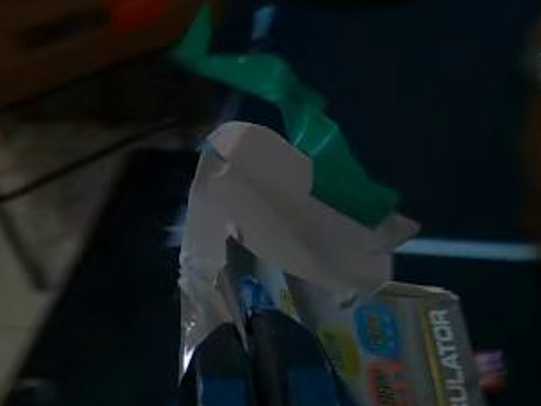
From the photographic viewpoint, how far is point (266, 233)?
0.435 feet

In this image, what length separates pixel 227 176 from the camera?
13.0cm

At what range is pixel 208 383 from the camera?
3.28 inches

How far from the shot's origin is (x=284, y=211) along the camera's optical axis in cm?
13.7

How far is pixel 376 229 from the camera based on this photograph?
15.1 centimetres

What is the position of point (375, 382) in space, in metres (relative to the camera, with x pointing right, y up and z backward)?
(0.019, -0.034, -0.135)

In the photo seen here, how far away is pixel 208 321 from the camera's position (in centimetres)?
11.5

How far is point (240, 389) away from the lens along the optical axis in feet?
0.27

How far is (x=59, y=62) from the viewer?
97.7 centimetres

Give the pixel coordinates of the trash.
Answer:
(336, 351)

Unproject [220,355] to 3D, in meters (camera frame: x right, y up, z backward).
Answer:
(-0.006, -0.019, -0.088)
